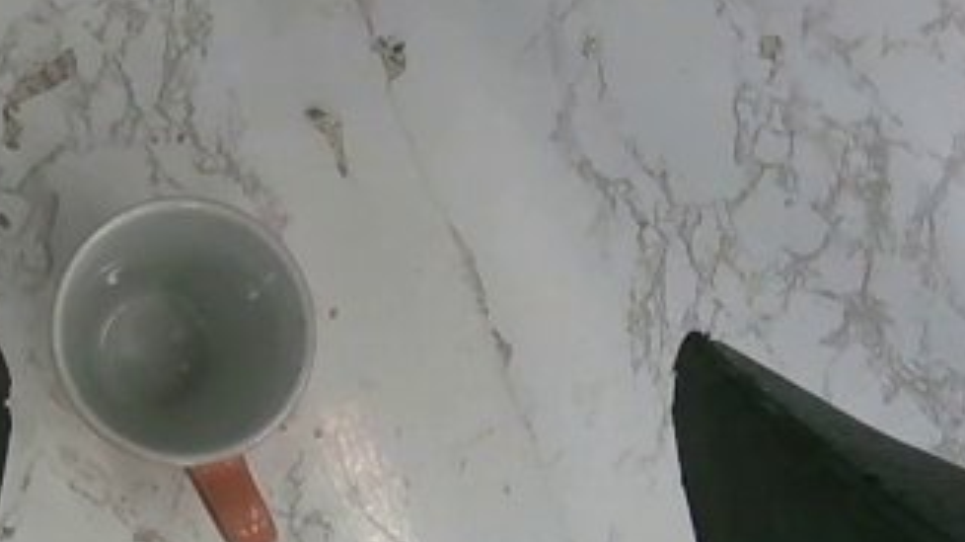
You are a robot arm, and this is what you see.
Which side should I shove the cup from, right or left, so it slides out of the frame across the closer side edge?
Right.
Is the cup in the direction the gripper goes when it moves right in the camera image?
No.
